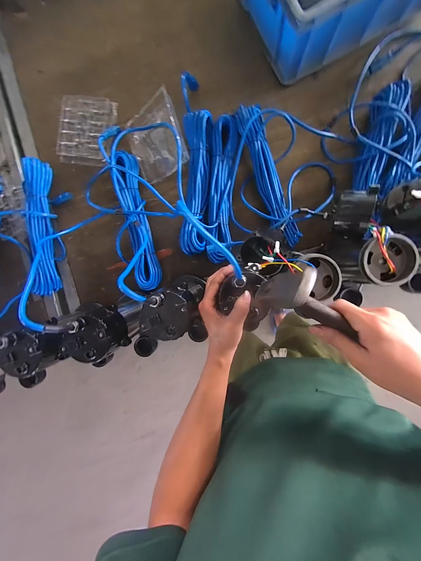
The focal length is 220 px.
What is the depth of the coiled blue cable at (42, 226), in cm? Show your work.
Opposite edges: (36, 158), (46, 295)
Actual span ≈ 36.8 cm
Span in pixels = √((46 - 36)² + (295 - 158)²) = 137 px
Depth = focal length × actual span / span in pixels = 220 × 36.8 / 137 = 59.1 cm
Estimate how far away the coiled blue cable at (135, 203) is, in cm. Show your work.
Opposite edges: (120, 150), (151, 290)
Actual span ≈ 36.1 cm
Span in pixels = √((151 - 120)² + (290 - 150)²) = 143 px
Depth = focal length × actual span / span in pixels = 220 × 36.1 / 143 = 55.5 cm
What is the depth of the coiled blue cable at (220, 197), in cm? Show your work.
Opposite edges: (223, 114), (220, 262)
Actual span ≈ 36.5 cm
Span in pixels = √((223 - 220)² + (262 - 114)²) = 148 px
Depth = focal length × actual span / span in pixels = 220 × 36.5 / 148 = 54.3 cm
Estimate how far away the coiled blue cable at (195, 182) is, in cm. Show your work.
Opposite edges: (197, 110), (194, 254)
Actual span ≈ 35.6 cm
Span in pixels = √((197 - 194)² + (254 - 110)²) = 144 px
Depth = focal length × actual span / span in pixels = 220 × 35.6 / 144 = 54.4 cm
